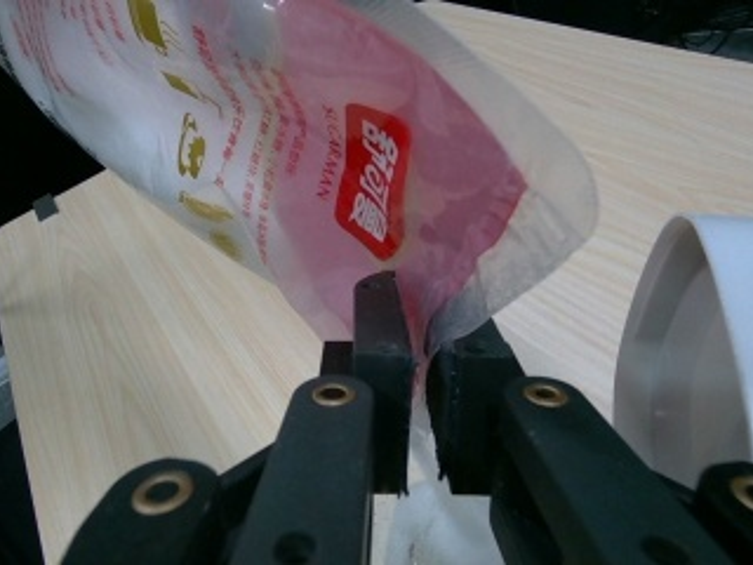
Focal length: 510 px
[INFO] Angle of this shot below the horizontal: 46 deg
